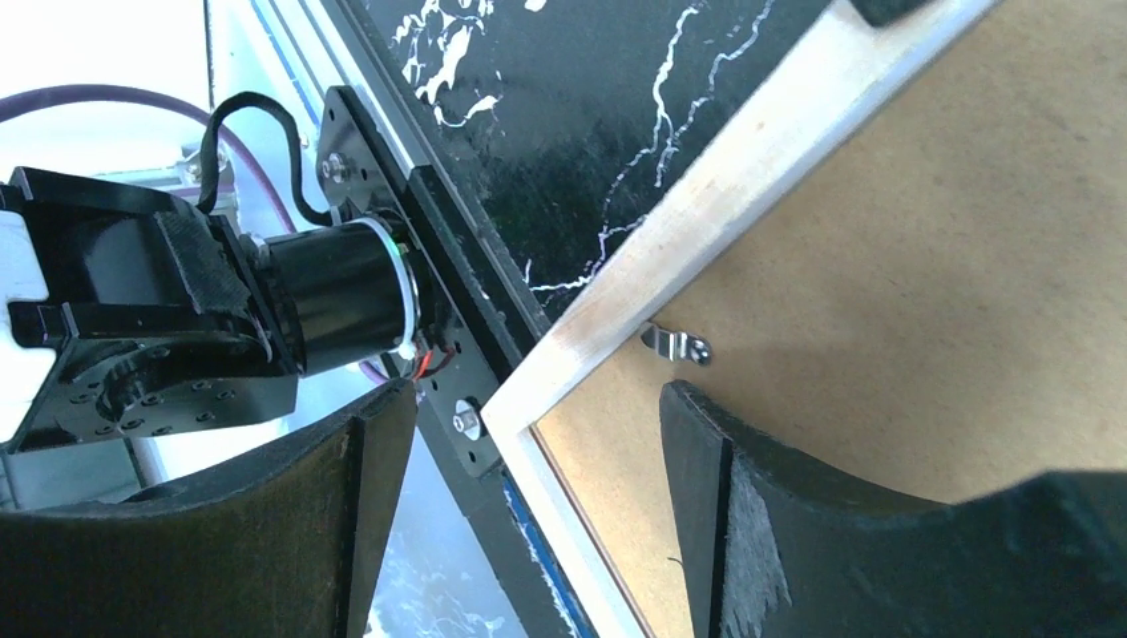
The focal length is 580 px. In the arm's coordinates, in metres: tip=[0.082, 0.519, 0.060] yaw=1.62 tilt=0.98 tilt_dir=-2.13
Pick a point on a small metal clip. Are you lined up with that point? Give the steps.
Small metal clip: at (678, 346)
Where the gripper would land if lowered vertically: (608, 364)
Gap right in the image ≈ 0.022 m
Gap up in the image ≈ 0.012 m
Image right, in the arm's axes = (cos(yaw), sin(yaw)) = (cos(1.62), sin(1.62)) = (-0.049, 0.999)
Image up, in the arm's axes = (-sin(yaw), cos(yaw)) = (-0.999, -0.049)
Move = gap right × image right + gap up × image up = 0.022 × (-0.049, 0.999) + 0.012 × (-0.999, -0.049) = (-0.013, 0.021) m
New position = tip + move = (0.082, 0.519) + (-0.013, 0.021) = (0.069, 0.540) m
Length of the move = √((-0.013)² + 0.021²) = 0.025 m
Lined up (within 0.02 m)? 0.025 ≥ 0.02, so no
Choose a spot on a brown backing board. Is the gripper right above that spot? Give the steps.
Brown backing board: at (909, 313)
Where the gripper would land if lowered vertically: (608, 364)
Gap right in the image ≈ 0.072 m
Gap up in the image ≈ 0.036 m
Image right, in the arm's axes = (cos(yaw), sin(yaw)) = (cos(1.62), sin(1.62)) = (-0.049, 0.999)
Image up, in the arm's axes = (-sin(yaw), cos(yaw)) = (-0.999, -0.049)
Move = gap right × image right + gap up × image up = 0.072 × (-0.049, 0.999) + 0.036 × (-0.999, -0.049) = (-0.039, 0.070) m
New position = tip + move = (0.082, 0.519) + (-0.039, 0.070) = (0.043, 0.589) m
Length of the move = √((-0.039)² + 0.070²) = 0.080 m
Lined up (within 0.02 m)? 0.080 ≥ 0.02, so no
